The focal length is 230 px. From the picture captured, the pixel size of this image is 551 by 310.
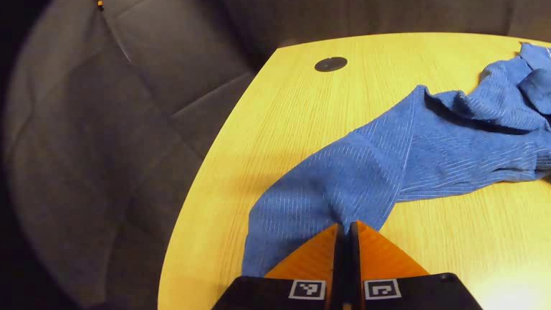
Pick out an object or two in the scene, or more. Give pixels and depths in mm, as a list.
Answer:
- table (287, 118): 299 mm
- sleeve (345, 176): 178 mm

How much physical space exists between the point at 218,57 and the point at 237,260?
0.538 metres

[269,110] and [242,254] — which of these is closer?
[242,254]

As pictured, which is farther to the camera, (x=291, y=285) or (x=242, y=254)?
(x=242, y=254)

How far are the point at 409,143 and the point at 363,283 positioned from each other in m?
0.155

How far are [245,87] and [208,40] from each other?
189 mm

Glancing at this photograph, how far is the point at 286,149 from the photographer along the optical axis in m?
0.257

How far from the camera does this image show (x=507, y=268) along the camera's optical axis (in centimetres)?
7.9

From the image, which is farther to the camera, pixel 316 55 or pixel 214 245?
pixel 316 55

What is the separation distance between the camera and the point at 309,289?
74 mm

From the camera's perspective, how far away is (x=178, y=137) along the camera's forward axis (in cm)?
58.2

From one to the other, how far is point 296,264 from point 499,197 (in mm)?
171

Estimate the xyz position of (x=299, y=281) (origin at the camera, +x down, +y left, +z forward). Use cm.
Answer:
(5.8, -0.6, 8.0)

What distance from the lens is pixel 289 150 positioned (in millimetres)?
254

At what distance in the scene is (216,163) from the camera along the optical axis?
0.940ft

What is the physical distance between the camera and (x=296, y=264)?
0.324 feet

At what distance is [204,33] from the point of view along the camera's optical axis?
1.596 feet

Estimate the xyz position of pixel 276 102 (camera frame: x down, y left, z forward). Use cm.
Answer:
(-9.0, 0.1, 34.1)
